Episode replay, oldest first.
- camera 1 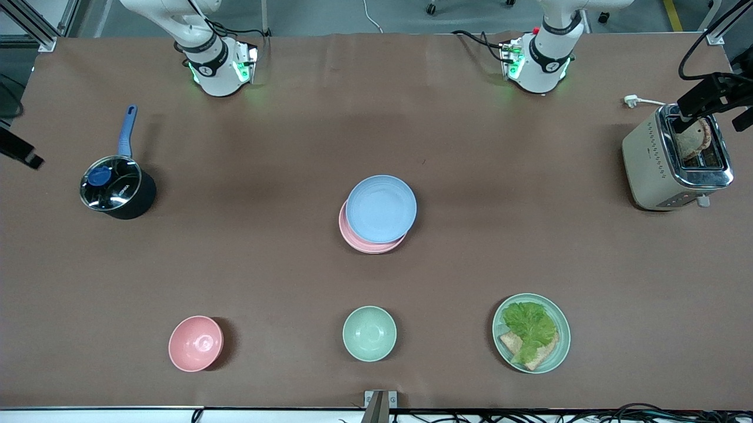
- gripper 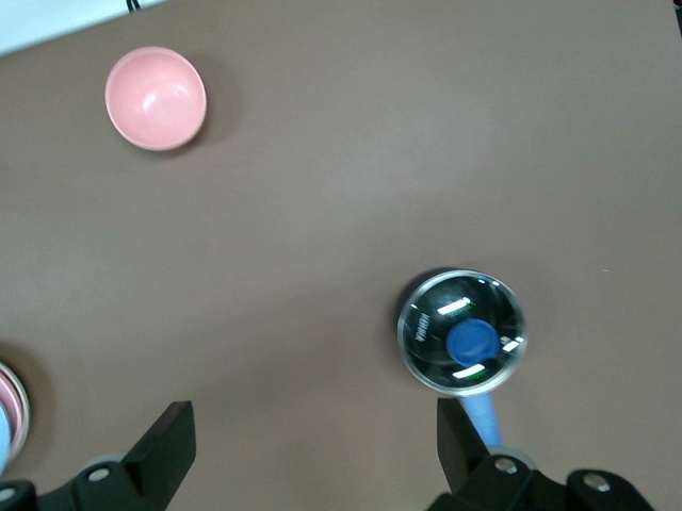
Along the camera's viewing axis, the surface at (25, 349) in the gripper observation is 64.2 centimeters out.
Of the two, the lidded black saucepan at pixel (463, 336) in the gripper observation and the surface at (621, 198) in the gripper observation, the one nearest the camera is the lidded black saucepan at pixel (463, 336) in the gripper observation.
